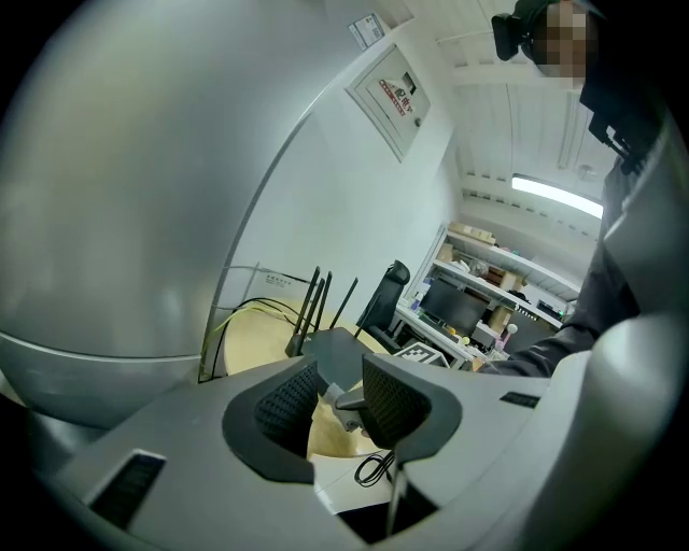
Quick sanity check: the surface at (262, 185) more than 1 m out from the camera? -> No.
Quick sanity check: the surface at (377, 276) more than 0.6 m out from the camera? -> Yes.
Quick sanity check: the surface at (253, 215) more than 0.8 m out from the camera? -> No.
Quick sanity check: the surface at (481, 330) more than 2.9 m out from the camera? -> No.
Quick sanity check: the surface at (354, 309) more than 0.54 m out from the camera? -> Yes.
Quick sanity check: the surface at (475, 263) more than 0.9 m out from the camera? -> Yes.
